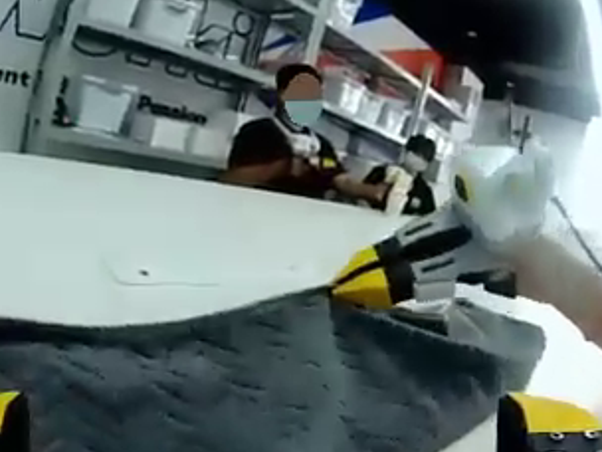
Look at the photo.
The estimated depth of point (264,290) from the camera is 44.4 cm.
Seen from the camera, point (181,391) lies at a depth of 21.8 cm.
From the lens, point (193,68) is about 272.6 cm away.
